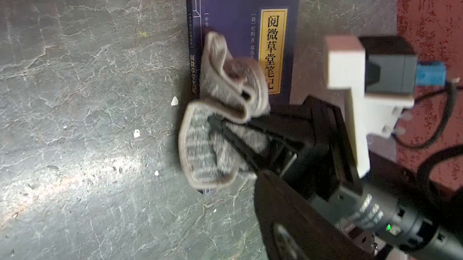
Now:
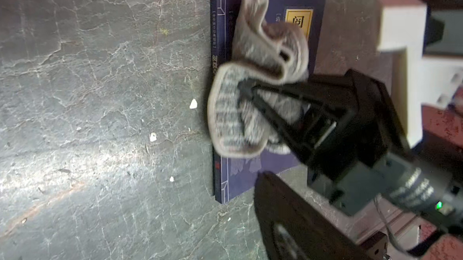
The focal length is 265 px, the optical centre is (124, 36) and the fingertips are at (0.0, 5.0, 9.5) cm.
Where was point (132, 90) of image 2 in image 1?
[114, 89]
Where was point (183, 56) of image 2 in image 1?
[162, 57]
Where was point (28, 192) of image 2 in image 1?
[18, 188]
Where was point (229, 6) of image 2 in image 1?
[204, 9]
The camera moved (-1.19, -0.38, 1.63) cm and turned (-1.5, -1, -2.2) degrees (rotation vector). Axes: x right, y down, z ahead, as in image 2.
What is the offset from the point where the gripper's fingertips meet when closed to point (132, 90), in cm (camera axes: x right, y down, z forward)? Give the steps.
In image 1: (114, 89)
Lens distortion: small
Without the rotation = (114, 89) rotated by (1.5, 1, 2.2) degrees = (117, 81)
Disparity in x = 117 - 132 = -15 px
Pixels from centre = 117 - 124 = -7 px
Depth = (focal length · move right - pixels from centre · move ahead) / disparity = (265 · (-1.19) - (-7) · 1.63) / (-15) = (-315.35 - (-11.41)) / (-15) = -303.94 / (-15) = 20.3 cm
Right of the camera ≈ 0.6 cm
Down from the camera ≈ 3.8 cm
Offset = (right, down, depth) - fingertips = (0.6, 3.8, 20.3) - (0.0, 5.0, 9.5) = (0.6, -1.2, 10.8) cm
Would closing now pinch that exact spot? no
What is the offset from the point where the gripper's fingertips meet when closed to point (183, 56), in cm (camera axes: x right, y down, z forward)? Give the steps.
In image 1: (162, 57)
Lens distortion: small
Without the rotation = (162, 57) rotated by (1.5, 1, 2.2) degrees = (166, 52)
Disparity in x = 166 - 183 = -17 px
Pixels from centre = 166 - 124 = 42 px
Depth = (focal length · move right - pixels from centre · move ahead) / disparity = (265 · (-1.19) - 42 · 1.63) / (-17) = (-315.35 - 68.46) / (-17) = -383.81 / (-17) = 22.6 cm
Right of the camera = (x - centre x) · depth / focal length = (183 - 124) · 22.6 / 265 = 5.0 cm
Down from the camera = (y - centre y) · depth / focal length = (56 - 36) · 22.6 / 265 = 1.7 cm
Offset = (right, down, depth) - fingertips = (5.0, 1.7, 22.6) - (0.0, 5.0, 9.5) = (5.0, -3.3, 13.1) cm
Would closing now pinch that exact spot? no
